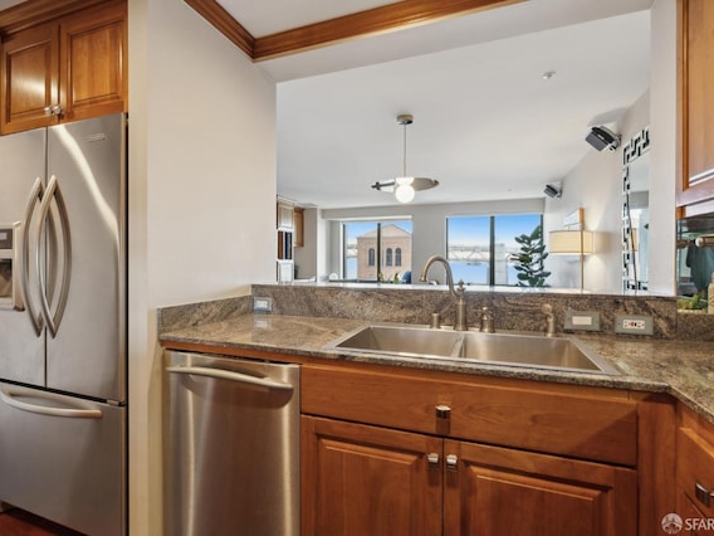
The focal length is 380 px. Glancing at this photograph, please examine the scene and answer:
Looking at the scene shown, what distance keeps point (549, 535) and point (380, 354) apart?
2.16 feet

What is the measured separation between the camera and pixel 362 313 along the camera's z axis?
189 cm

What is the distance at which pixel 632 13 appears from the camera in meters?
1.80

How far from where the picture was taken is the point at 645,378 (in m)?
1.01

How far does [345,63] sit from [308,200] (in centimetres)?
547

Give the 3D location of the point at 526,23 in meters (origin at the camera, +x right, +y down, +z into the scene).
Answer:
(0.76, -1.10, 1.74)

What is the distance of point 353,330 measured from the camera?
165 cm

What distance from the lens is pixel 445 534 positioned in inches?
44.5

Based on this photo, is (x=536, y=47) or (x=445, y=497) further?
(x=536, y=47)

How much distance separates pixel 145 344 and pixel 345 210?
23.5 ft

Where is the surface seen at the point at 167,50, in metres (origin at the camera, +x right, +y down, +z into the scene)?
(-0.77, -0.89, 1.52)

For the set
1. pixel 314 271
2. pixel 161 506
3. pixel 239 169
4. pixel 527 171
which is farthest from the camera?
pixel 314 271

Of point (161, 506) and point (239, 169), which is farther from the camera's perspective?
point (239, 169)

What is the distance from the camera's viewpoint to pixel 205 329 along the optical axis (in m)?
1.63

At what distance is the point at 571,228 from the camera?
15.8ft

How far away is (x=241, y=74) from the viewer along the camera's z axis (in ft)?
6.51

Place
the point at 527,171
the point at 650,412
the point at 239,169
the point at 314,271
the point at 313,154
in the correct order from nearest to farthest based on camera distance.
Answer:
the point at 650,412, the point at 239,169, the point at 313,154, the point at 527,171, the point at 314,271

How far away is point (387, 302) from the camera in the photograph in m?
1.85

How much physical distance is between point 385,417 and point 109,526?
126 cm

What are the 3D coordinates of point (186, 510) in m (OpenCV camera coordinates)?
(-0.66, 0.93, 1.44)

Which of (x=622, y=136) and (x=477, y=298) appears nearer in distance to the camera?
(x=477, y=298)

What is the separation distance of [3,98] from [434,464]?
2484 millimetres

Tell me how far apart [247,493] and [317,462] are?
0.31 metres
